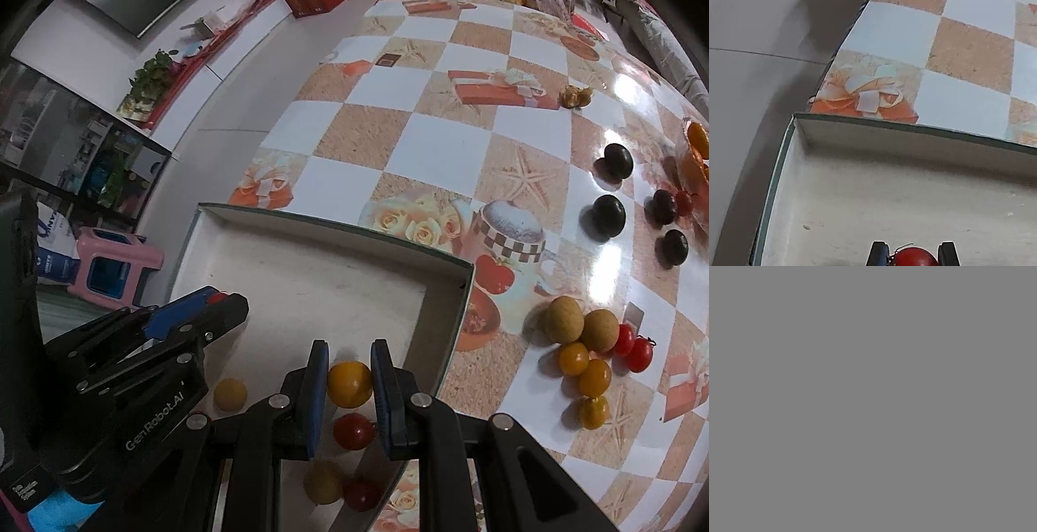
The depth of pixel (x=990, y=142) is 142 mm.
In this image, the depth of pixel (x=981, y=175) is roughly 164 mm.
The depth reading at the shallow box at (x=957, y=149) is 153 mm.
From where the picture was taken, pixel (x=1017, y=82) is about 198 mm away.
